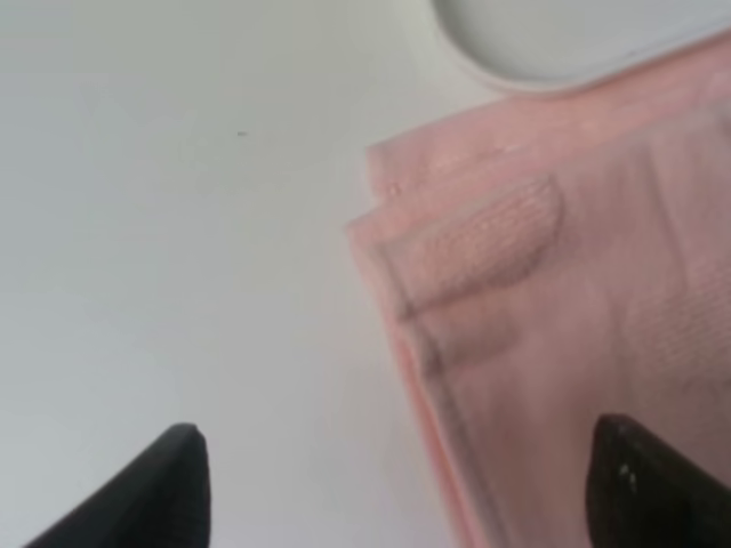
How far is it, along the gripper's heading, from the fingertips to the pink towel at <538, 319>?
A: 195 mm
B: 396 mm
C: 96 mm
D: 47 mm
D
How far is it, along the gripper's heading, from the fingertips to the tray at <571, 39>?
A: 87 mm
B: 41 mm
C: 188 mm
A
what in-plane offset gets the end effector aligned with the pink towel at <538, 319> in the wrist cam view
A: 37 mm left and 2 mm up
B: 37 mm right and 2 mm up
B
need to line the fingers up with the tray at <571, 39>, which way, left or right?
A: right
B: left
A
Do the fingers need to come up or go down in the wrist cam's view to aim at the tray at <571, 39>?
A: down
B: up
B
